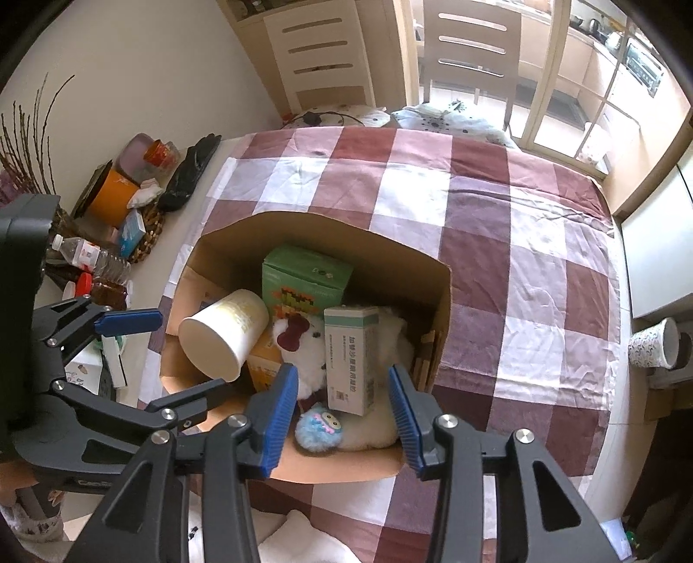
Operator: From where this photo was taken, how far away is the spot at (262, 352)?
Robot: Depth: 0.247 meters.
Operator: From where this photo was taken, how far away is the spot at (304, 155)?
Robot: Depth: 0.433 meters.
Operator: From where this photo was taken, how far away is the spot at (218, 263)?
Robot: Depth: 0.248 meters.
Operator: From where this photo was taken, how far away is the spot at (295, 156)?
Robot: Depth: 0.437 meters.
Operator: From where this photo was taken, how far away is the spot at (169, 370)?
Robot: Depth: 0.204 meters.
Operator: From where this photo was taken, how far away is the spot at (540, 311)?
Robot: Depth: 0.276 meters.
